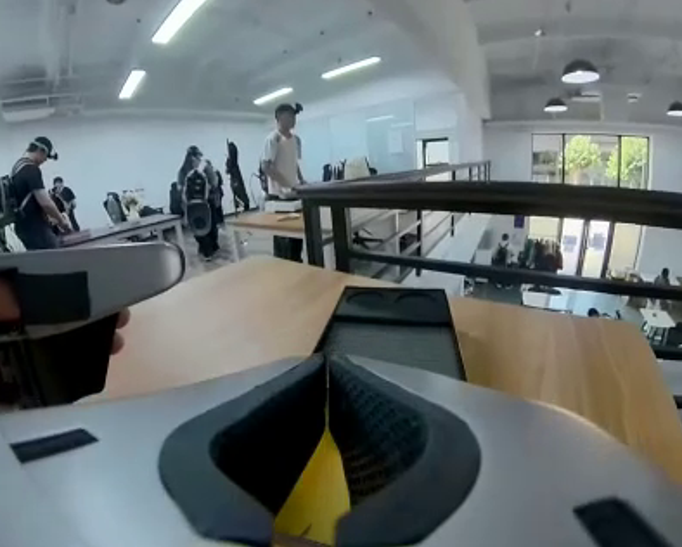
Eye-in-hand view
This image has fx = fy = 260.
Work out how much farther the point at x=509, y=236 lies from the camera than the point at x=312, y=63 does.
Answer: 171.0 cm
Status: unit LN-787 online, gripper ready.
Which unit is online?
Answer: LN-787
Looking at this photo, what's the depth of the point at x=101, y=269?
Answer: 8.9 cm
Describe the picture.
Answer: A gripper camera looks over a tabletop beside a railing, with several people standing at other tables in a bright, open workspace.
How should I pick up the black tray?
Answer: Grip it by a side edge, keeping it level.
Between the point at x=161, y=319 and the dark box at x=392, y=329, which is further from where the shot was taken?
Answer: the point at x=161, y=319
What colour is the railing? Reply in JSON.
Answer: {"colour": "black"}
